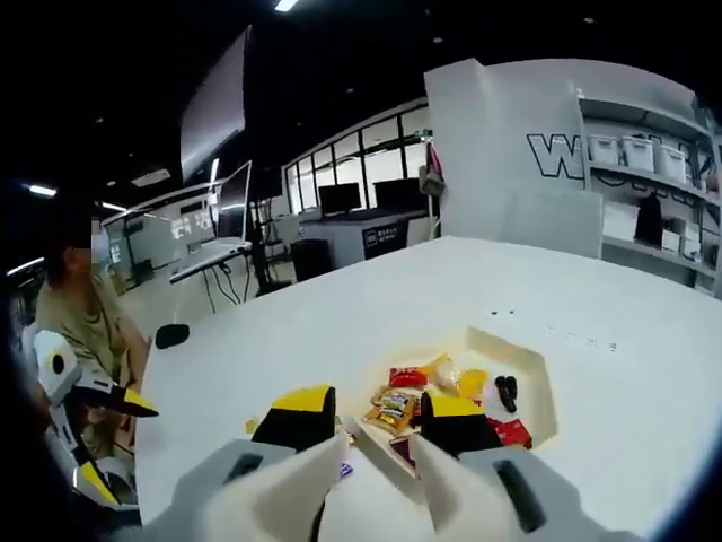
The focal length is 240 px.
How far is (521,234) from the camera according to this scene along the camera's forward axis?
2030 millimetres

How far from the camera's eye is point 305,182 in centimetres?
493.6

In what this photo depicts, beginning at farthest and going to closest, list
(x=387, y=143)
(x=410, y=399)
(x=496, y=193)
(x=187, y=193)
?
(x=187, y=193)
(x=387, y=143)
(x=496, y=193)
(x=410, y=399)

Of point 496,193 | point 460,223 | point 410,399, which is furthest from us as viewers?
point 460,223

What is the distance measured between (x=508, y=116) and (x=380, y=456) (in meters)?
2.70

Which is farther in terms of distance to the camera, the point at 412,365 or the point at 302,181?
the point at 302,181

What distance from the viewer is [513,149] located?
1791 mm

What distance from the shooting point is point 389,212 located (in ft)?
8.08

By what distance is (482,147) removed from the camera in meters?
1.94

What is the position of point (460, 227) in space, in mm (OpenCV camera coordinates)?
(935, -579, 2382)

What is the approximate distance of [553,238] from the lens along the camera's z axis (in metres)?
1.80

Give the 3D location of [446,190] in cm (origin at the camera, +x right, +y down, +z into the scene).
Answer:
(78.1, -98.1, 233.9)

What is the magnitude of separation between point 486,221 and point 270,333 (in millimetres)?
2358

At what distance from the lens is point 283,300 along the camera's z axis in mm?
532

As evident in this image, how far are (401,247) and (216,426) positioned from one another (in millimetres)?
2282

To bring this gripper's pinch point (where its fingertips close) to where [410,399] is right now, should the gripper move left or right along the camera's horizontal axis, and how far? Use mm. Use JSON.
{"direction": "right", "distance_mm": 26}

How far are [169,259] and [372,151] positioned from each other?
16.686 feet

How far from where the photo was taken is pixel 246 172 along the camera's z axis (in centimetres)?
56.3

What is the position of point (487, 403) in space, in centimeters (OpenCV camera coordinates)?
(11.4, 12.2, 19.5)

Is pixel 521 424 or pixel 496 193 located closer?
pixel 521 424

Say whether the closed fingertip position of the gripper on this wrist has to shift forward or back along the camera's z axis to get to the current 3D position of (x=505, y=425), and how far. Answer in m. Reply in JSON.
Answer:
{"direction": "forward", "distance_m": 0.031}

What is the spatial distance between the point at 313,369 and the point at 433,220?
247.4cm

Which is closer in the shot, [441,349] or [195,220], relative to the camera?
[441,349]

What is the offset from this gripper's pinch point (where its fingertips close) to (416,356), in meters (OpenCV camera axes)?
(0.043, 0.037, 0.154)

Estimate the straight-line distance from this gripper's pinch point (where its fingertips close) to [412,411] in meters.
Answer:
0.11

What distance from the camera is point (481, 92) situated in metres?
1.67

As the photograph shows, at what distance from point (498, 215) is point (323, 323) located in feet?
7.52
